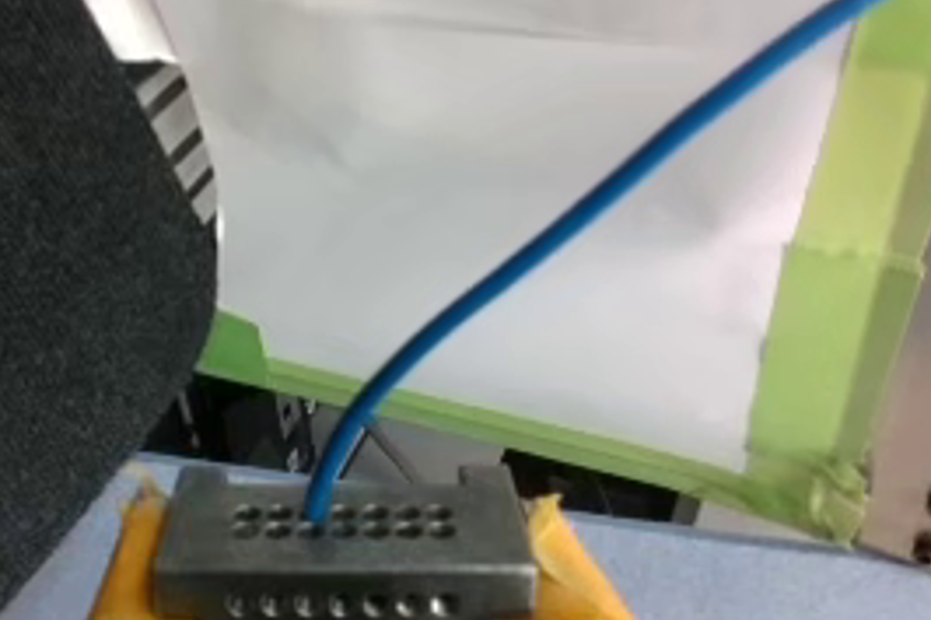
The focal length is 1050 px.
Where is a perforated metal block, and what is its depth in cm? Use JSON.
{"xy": [414, 569], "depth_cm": 11.1}
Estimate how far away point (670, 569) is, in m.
0.48
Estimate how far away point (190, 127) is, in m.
0.51
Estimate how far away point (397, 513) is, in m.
0.12
